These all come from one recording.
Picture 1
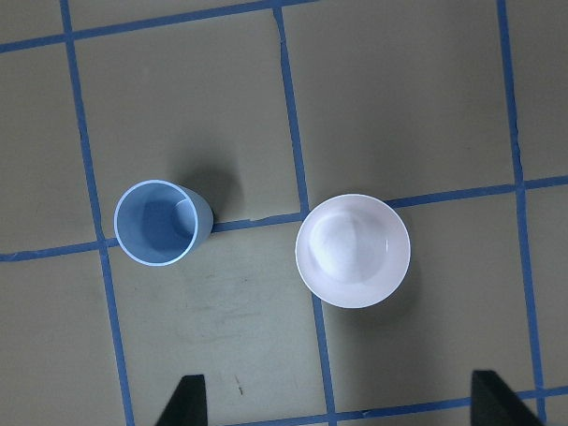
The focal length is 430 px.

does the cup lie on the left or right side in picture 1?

Left.

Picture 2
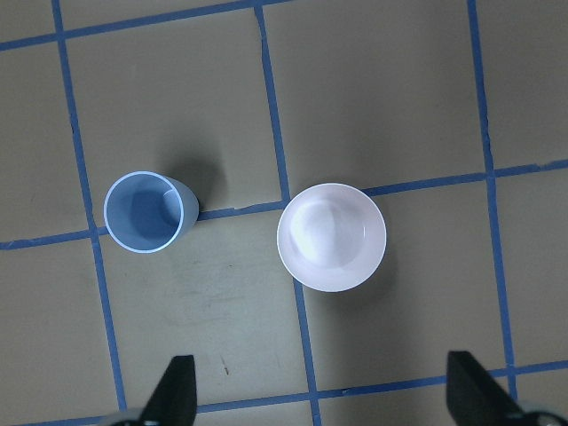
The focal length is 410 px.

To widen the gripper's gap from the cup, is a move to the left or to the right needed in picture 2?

Right.

